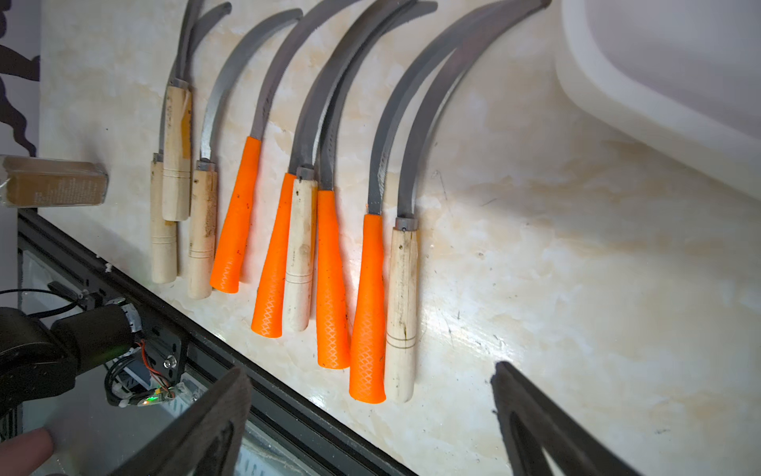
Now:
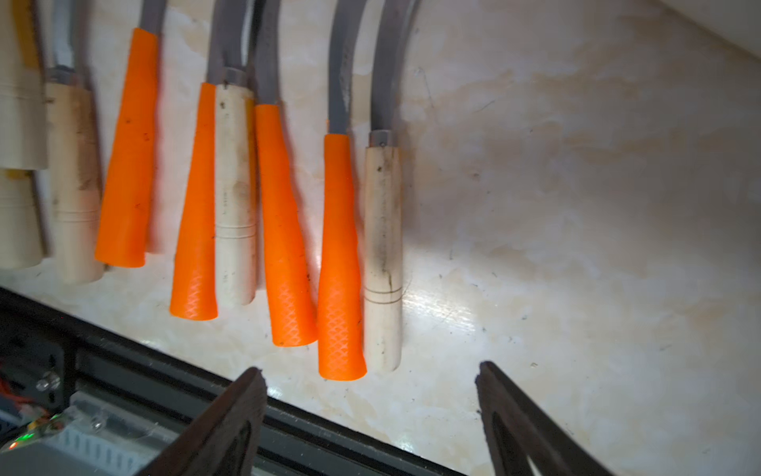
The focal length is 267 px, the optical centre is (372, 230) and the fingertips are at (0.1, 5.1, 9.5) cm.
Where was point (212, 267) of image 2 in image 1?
[281, 301]
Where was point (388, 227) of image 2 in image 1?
[405, 290]
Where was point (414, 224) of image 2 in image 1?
[429, 286]
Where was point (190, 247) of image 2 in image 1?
[268, 284]
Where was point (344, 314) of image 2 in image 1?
[370, 350]
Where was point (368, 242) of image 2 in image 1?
[390, 299]
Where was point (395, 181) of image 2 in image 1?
[412, 256]
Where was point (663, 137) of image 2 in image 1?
[649, 241]
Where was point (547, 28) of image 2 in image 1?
[540, 147]
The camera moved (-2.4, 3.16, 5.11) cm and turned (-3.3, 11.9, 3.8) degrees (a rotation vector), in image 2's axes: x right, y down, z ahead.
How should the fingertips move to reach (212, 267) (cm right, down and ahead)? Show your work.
Same point in image 1: (281, 301)
Lens distortion: small, but non-square pixels can throw off triangulation
Depth by eye: about 18.0 cm
Right of the camera: about -10.8 cm
Down from the camera: about 2.3 cm
Offset = (right, down, depth) - fingertips = (-10.8, 2.3, 18.0) - (0.1, 5.1, 9.5) = (-10.9, -2.8, 8.5) cm
Would closing now pinch that exact spot? no
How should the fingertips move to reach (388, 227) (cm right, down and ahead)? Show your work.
Same point in image 1: (405, 290)
Lens distortion: small, but non-square pixels can throw off triangulation
Depth by eye: about 15.7 cm
Right of the camera = (x - centre x) * depth / focal length = (388 - 372) * 15.7 / 267 = 0.9 cm
Down from the camera = (y - centre y) * depth / focal length = (227 - 230) * 15.7 / 267 = -0.2 cm
Offset = (right, down, depth) - fingertips = (0.9, -0.2, 15.7) - (0.1, 5.1, 9.5) = (0.8, -5.3, 6.2) cm
Would closing now pinch that exact spot? no
